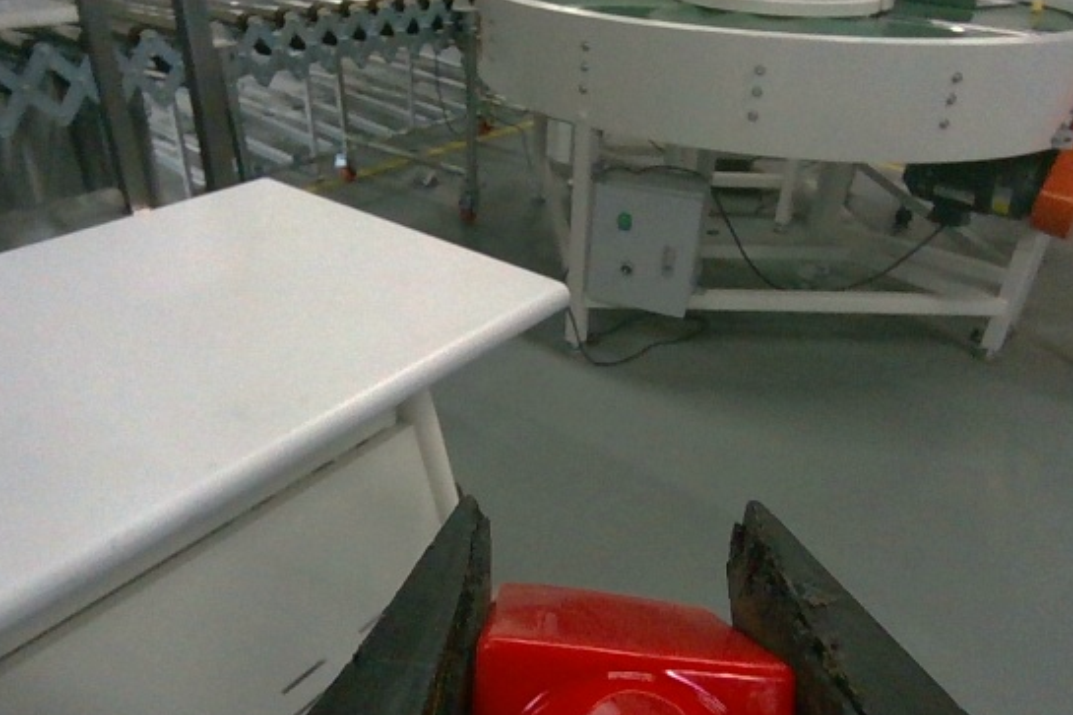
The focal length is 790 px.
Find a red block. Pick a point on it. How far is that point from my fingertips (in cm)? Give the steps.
Where the fingertips would meet: at (601, 529), depth ≈ 10.1 cm
Red block: at (631, 696), depth ≈ 7.3 cm
Ahead = object depth - fingertip depth = 7.3 - 10.1 = -2.8 cm
Right of the fingertips ≈ 0.0 cm
Down from the fingertips ≈ 0.9 cm
Straight-line distance = √(ahead² + right² + down²) = √((-2.8)² + 0.0² + 0.9²) = 2.9 cm
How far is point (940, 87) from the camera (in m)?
1.56
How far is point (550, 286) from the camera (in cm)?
74.5
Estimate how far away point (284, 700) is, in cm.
75.0
